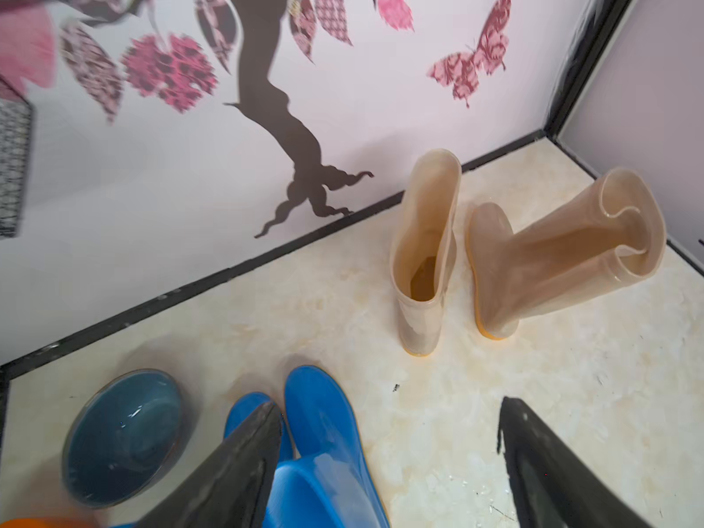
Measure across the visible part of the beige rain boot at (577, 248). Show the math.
True size ≈ 26.7 cm
Edges: (474, 276), (664, 226)
Size in the image = sqrt((664 - 474)^2 + (276 - 226)^2) = 196 px
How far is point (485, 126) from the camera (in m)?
0.667
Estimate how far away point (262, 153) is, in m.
0.456
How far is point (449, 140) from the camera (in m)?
0.645
